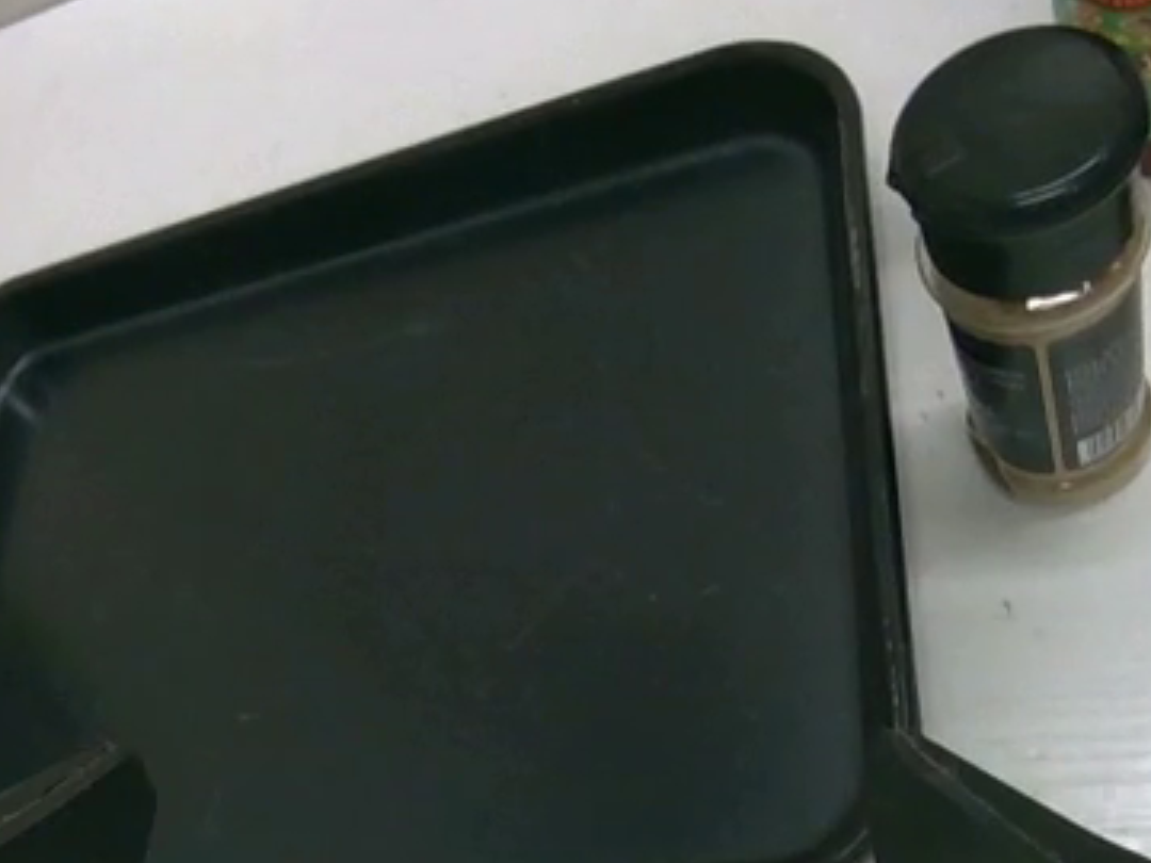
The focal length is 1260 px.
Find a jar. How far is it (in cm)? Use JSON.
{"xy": [1021, 139], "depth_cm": 20.2}
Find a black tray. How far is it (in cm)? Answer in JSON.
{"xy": [430, 497], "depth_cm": 36.4}
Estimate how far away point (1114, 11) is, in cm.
26.5
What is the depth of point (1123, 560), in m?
0.274
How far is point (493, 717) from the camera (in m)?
0.324
